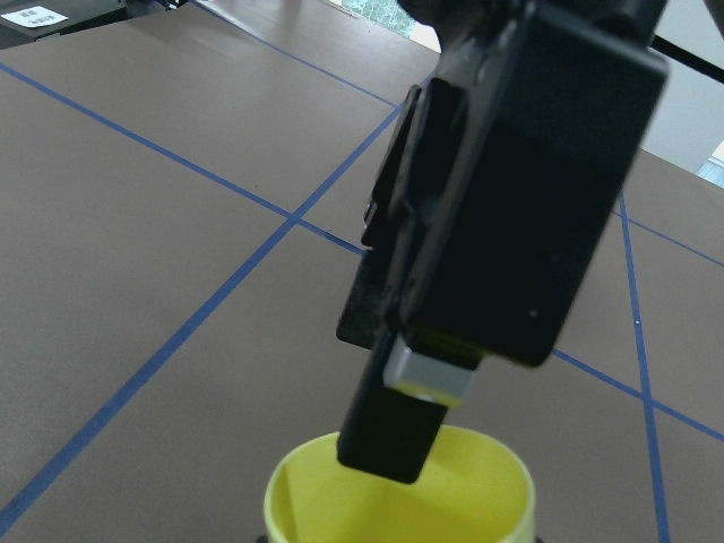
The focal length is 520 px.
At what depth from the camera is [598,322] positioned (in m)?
0.593

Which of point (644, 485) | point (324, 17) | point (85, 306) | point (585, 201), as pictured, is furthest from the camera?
point (324, 17)

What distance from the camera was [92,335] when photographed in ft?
1.214

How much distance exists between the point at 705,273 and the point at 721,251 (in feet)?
0.397

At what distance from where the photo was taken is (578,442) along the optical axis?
1.476 ft

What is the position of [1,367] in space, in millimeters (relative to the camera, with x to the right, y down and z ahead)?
(-229, 59, 331)

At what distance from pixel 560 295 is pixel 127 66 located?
2.312 ft

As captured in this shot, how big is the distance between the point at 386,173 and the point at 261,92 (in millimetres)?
626

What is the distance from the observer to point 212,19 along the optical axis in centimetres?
87.0

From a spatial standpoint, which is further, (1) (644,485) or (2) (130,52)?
(2) (130,52)

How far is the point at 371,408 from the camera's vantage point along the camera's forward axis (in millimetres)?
142

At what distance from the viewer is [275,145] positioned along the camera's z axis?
2.116 ft

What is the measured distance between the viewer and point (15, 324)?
0.356 m

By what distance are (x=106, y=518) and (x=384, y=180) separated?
0.826ft

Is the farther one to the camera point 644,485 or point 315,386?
point 644,485

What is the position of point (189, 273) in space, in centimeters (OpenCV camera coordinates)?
(-14.6, 0.0, 44.3)

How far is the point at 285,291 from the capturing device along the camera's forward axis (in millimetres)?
466

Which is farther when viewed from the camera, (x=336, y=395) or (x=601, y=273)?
(x=601, y=273)

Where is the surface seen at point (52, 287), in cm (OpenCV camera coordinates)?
(-22.9, 1.1, 38.8)

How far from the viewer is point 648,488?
43.8cm

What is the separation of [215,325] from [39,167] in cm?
23.3

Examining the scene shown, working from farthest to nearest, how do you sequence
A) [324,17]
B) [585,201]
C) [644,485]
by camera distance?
[324,17]
[644,485]
[585,201]

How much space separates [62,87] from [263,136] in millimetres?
224
